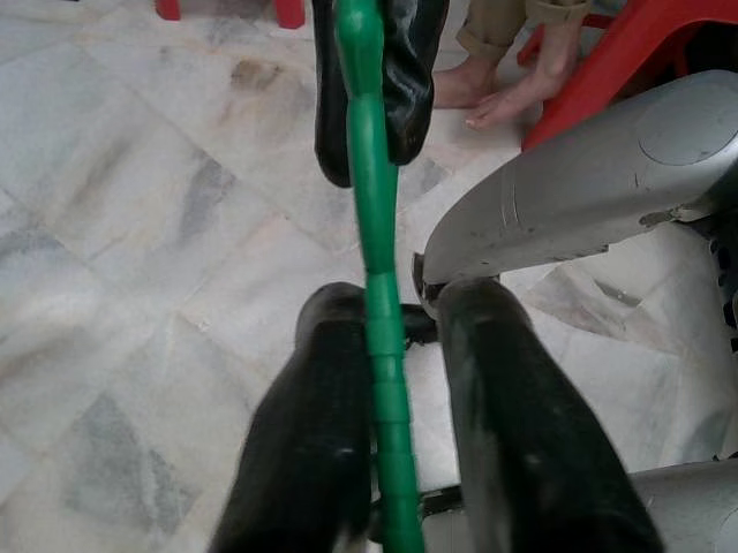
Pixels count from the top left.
How much distance lies between the spot at (126,110) and the spot at (554,290), point to point?
(A) 98.8 cm (B) 46.6 cm

A

Please report the distance between the lens and the spot at (126,110).
(A) 99.1 cm (B) 53.4 cm (C) 340.8 cm (D) 183.7 cm

A

From the camera's point of view, is the spot at (368,182) more than 3 cm away?
(A) Yes (B) No

A

Pick the farther one: the spot at (200,452) or the spot at (522,195).
(A) the spot at (200,452) (B) the spot at (522,195)

A

I want to know how far the spot at (554,290) is from the camera.
(A) 383.4 cm (B) 196.3 cm (C) 100.5 cm (D) 748.9 cm

C

Give me the range from the camera to the spot at (672,432).
(A) 195.1 cm (B) 43.7 cm (C) 92.3 cm

C

